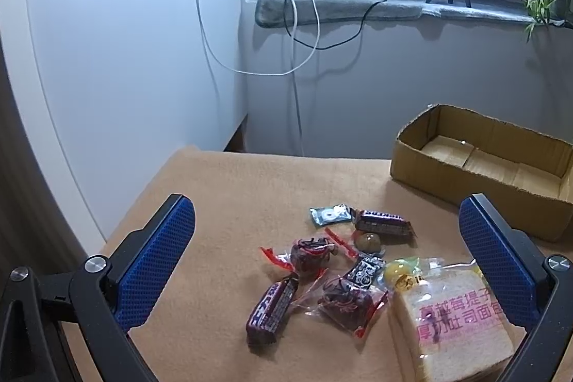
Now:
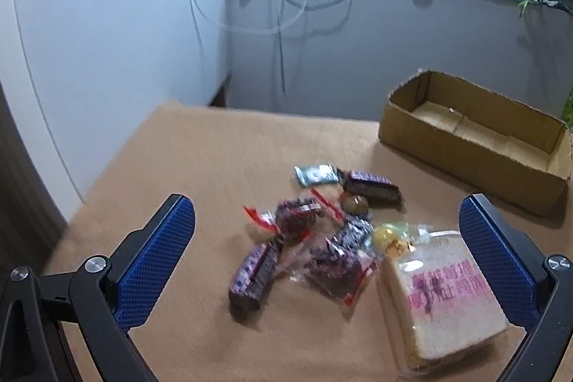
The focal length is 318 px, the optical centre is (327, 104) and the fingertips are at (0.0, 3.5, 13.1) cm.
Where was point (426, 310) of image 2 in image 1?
[434, 340]
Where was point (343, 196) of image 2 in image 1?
[355, 234]
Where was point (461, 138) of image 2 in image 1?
[470, 172]
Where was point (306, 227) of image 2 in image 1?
[320, 265]
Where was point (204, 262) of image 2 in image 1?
[223, 299]
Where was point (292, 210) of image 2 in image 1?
[306, 249]
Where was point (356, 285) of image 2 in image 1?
[367, 319]
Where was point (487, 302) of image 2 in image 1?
[494, 330]
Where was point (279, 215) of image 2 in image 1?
[294, 255]
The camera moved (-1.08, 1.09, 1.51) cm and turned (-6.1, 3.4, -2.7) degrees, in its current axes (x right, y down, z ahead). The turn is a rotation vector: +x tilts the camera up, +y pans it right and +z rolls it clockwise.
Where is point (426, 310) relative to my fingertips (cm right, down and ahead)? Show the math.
In image 1: (434, 340)
Lens distortion: too large to triangulate
Estimated depth ≈ 19.0 cm
Right of the camera ≈ 7.3 cm
Down from the camera ≈ 15.3 cm
Offset = (right, down, depth) - fingertips = (7.3, 15.3, 19.0) - (0.0, 3.5, 13.1) = (7.3, 11.8, 5.9) cm
Between the fingers? no
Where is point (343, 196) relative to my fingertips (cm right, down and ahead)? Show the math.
In image 1: (355, 234)
Lens distortion: too large to triangulate
Estimated depth ≈ 32.6 cm
Right of the camera ≈ 1.7 cm
Down from the camera ≈ 9.8 cm
Offset = (right, down, depth) - fingertips = (1.7, 9.8, 32.6) - (0.0, 3.5, 13.1) = (1.7, 6.3, 19.5) cm
Between the fingers? no
